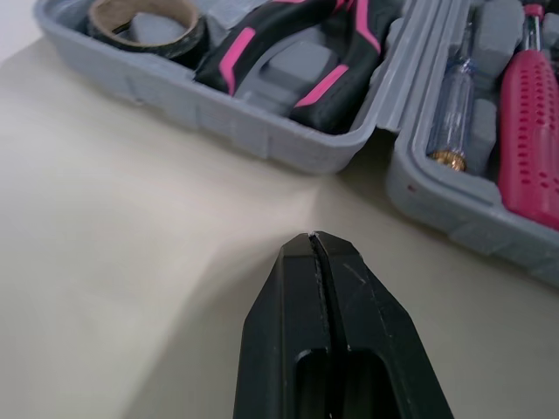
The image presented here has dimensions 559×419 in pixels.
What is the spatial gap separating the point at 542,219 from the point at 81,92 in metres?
0.15

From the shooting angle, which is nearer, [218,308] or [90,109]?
[218,308]

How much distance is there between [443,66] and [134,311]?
0.450 ft

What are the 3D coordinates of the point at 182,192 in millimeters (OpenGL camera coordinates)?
(-30, 5, -102)

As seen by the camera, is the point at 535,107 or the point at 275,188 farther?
the point at 535,107

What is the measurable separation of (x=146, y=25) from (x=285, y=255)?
0.335 feet

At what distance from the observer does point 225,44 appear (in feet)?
0.38

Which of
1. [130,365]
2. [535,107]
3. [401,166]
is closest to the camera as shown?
[130,365]

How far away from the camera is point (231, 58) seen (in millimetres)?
113

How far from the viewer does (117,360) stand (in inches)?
3.08

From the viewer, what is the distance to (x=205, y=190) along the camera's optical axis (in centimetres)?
10.3

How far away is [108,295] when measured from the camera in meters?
0.09

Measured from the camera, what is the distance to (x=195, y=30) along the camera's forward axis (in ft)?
0.40

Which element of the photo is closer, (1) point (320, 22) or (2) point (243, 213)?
(2) point (243, 213)

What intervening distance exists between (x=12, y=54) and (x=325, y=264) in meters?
0.13

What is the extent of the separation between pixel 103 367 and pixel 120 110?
0.255ft

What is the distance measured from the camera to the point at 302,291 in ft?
0.22

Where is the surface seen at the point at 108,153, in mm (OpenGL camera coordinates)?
(-53, 17, -103)

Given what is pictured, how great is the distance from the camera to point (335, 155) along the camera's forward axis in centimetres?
10.3

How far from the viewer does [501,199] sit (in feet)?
0.35

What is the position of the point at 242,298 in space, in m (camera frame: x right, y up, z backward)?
(-0.011, -0.023, -0.091)

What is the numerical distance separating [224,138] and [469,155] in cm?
8.8

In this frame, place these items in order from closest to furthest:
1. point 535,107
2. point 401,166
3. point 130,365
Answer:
point 130,365, point 401,166, point 535,107
